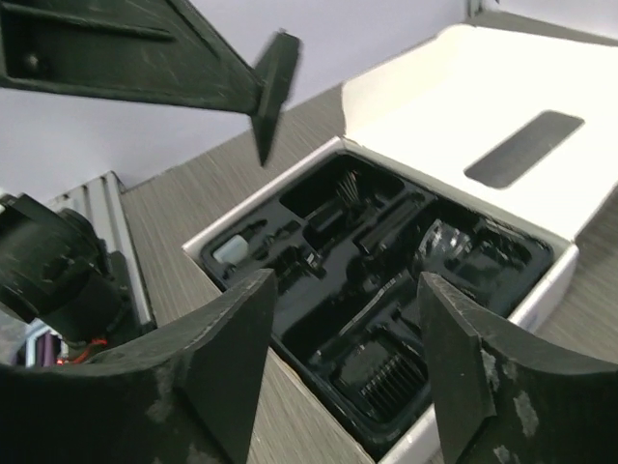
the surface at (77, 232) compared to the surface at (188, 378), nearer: the surface at (188, 378)
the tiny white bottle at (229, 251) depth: 40 centimeters
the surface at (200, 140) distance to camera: 71 centimeters
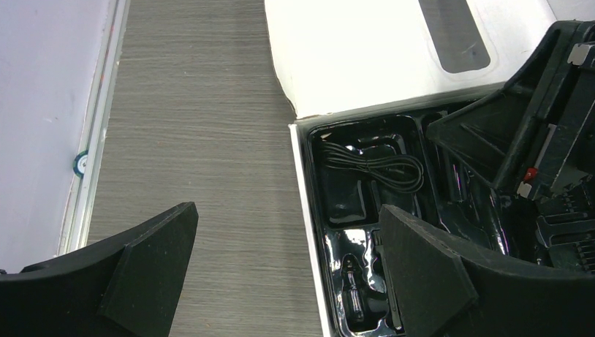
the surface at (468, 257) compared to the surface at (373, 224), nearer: the surface at (468, 257)
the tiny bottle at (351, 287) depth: 26 centimeters
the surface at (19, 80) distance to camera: 34 centimeters
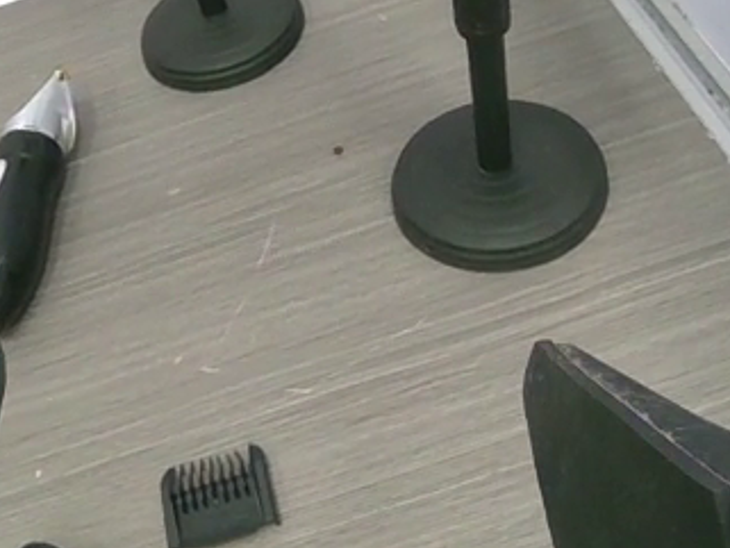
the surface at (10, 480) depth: 46 centimeters
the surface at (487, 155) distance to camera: 50 centimeters
